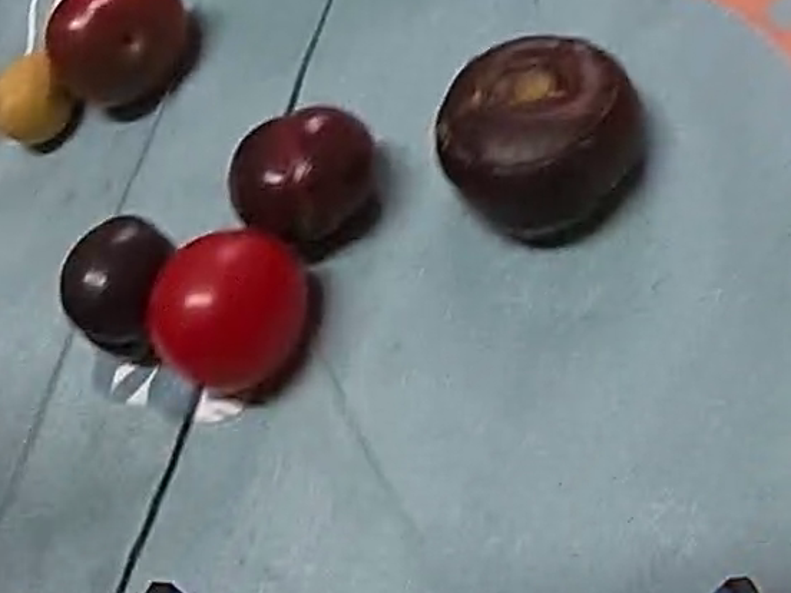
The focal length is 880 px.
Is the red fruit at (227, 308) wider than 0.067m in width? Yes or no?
No

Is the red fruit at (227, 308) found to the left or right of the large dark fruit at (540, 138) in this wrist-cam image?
left

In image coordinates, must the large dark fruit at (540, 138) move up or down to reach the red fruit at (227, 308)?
down

